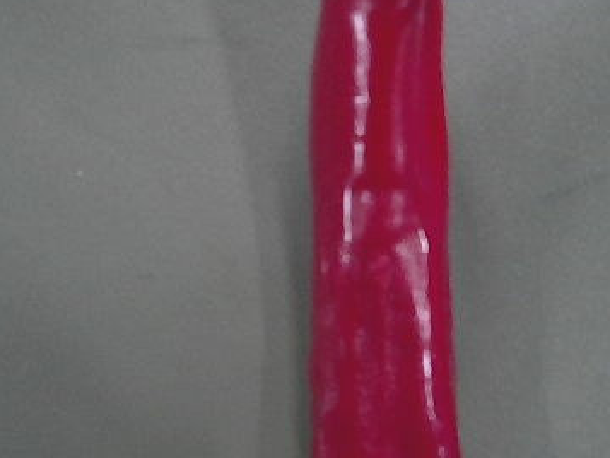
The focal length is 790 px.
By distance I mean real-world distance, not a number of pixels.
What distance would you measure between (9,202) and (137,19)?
0.152 feet

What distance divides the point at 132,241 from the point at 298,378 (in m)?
0.045

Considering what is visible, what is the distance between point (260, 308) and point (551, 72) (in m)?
0.079

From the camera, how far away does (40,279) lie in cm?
16.7

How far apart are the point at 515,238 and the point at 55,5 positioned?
10.7 centimetres

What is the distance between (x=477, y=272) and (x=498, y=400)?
0.027 m

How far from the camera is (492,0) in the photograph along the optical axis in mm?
168

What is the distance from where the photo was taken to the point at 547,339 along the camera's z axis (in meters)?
0.163

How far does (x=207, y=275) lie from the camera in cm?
16.6

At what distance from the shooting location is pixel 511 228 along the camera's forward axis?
0.165 meters

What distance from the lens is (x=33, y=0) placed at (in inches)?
6.61

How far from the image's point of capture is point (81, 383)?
166 millimetres

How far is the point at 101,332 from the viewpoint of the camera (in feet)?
0.544

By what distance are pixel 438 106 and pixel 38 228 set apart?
0.085 m

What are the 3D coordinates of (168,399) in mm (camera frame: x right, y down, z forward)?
(-28, 35, 165)

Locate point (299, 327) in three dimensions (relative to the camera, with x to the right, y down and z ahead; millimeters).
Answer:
(-1, 20, 165)

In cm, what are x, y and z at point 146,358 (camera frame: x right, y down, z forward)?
(-3.3, 2.7, 16.6)

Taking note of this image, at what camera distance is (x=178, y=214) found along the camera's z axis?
0.548 ft
